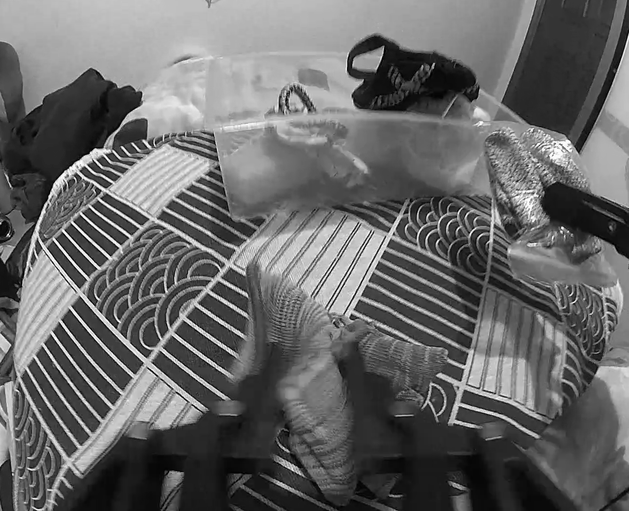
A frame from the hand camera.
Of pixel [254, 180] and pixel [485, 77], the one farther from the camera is pixel [485, 77].
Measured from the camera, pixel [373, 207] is 21.3 cm away.
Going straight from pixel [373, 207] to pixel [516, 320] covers 12.8 cm.
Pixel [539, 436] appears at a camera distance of 10.8 cm.
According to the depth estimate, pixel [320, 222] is 19.8 cm from the camera.
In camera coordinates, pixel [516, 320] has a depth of 15.9 cm.
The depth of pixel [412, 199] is 22.3 cm.
